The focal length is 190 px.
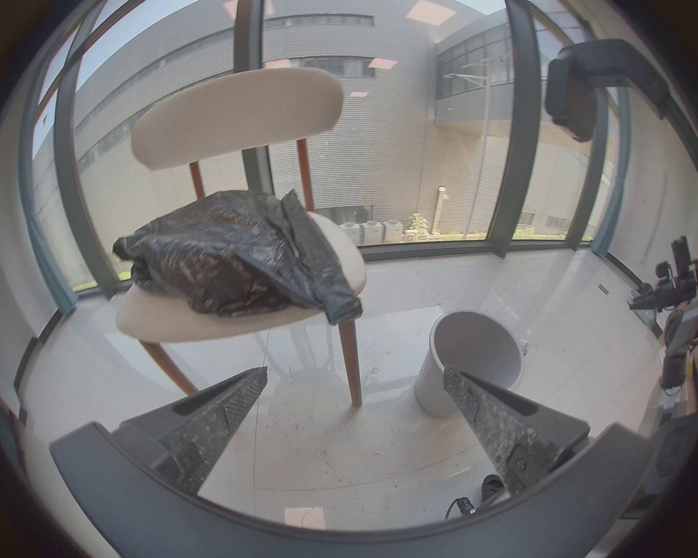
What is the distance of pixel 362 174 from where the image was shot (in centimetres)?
87.0

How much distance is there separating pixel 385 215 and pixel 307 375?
0.87 meters

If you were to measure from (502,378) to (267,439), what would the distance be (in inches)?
24.22

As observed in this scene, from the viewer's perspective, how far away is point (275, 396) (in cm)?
49.3

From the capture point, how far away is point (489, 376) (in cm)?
37.7

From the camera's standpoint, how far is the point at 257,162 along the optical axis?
61.5cm

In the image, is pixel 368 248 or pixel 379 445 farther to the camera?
pixel 368 248

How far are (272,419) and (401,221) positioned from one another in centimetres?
109.0

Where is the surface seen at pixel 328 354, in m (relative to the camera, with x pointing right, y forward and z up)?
(-0.070, 0.628, -0.258)

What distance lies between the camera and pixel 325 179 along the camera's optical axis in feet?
2.81

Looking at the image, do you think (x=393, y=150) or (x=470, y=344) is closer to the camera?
(x=470, y=344)

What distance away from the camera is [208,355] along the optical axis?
0.59 m

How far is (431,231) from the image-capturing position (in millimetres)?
1116

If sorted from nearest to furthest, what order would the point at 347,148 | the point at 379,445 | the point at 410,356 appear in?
the point at 379,445 → the point at 410,356 → the point at 347,148

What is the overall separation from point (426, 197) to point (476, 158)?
0.42 m

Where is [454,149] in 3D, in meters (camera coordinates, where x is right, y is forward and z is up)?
(0.599, 0.843, 0.737)

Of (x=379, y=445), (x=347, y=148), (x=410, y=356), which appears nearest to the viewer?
(x=379, y=445)

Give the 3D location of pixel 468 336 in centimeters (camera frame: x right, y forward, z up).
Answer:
(31.5, 43.6, -14.9)

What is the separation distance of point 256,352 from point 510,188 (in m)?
1.63

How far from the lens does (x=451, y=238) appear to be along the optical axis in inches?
46.07

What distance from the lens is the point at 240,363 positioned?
57.9 centimetres

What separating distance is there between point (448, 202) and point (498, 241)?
494 millimetres

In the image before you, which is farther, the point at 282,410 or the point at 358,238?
the point at 358,238
